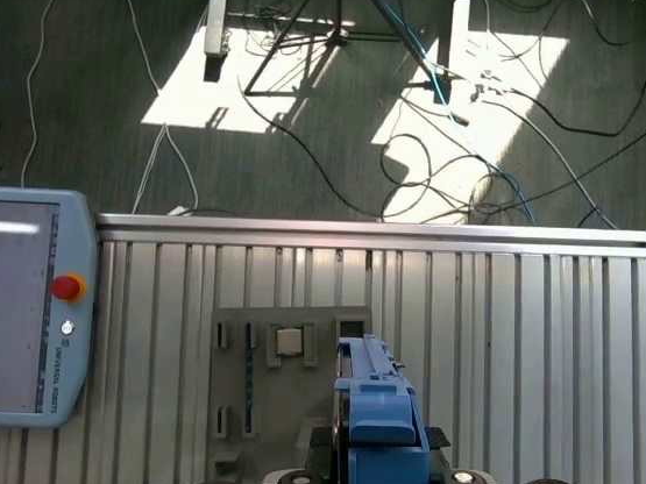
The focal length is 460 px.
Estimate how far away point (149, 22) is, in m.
1.509
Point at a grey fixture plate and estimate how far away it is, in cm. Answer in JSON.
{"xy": [236, 383], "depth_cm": 59.1}
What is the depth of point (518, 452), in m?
0.600
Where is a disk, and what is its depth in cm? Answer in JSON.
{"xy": [381, 433], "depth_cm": 12.2}
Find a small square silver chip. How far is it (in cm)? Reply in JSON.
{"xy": [286, 341], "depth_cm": 58.7}
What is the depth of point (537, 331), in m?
0.613
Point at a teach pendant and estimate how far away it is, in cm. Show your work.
Pixel: (21, 318)
Edge pixels: (36, 190), (36, 427)
Span in pixels = 427 - 190 = 237 px
True span: about 29.6 cm
Depth = focal length * true span / span in pixels = 460 * 29.6 / 237 = 57.5 cm
